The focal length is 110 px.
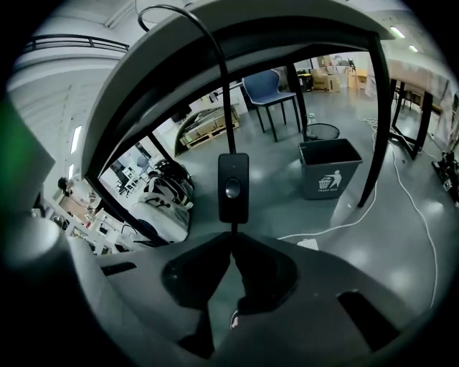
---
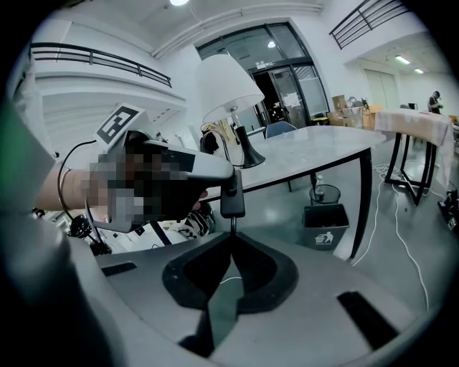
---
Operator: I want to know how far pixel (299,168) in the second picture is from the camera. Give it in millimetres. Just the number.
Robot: 230
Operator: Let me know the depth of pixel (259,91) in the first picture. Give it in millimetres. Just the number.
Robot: 1038
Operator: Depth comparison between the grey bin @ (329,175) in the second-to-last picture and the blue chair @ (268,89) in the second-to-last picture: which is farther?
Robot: blue chair
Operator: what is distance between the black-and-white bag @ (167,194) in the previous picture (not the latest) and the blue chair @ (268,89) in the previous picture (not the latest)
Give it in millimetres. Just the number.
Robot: 1513
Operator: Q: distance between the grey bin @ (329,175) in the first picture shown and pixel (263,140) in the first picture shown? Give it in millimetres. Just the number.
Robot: 970
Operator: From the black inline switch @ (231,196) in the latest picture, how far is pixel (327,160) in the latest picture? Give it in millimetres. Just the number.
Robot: 249
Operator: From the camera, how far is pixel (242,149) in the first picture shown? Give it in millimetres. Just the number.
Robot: 1274
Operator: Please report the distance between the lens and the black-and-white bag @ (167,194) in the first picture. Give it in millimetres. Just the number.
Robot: 743
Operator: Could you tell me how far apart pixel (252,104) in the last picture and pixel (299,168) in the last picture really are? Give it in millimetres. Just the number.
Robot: 265
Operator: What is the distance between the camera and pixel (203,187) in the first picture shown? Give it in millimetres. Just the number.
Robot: 1084
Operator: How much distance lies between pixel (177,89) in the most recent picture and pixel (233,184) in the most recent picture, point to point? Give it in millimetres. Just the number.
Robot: 4468
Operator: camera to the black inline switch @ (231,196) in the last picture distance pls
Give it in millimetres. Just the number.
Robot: 120
